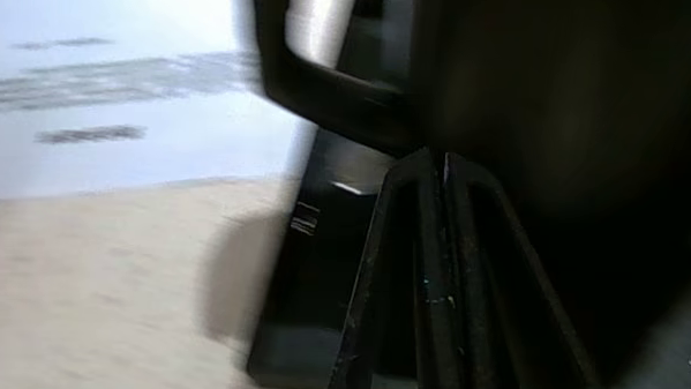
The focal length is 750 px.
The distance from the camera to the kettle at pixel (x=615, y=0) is 207 mm.
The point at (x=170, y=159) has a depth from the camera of 361 mm.
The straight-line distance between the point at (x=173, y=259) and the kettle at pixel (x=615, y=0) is 207 mm.
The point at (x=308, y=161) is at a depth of 341 mm.
